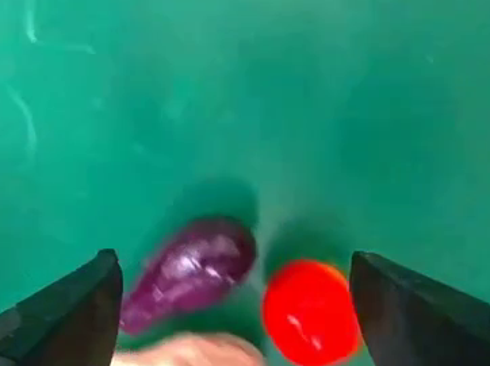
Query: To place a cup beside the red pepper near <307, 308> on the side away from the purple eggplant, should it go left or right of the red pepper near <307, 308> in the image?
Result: Right.
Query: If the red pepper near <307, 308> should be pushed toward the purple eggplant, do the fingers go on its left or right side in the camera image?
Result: Right.
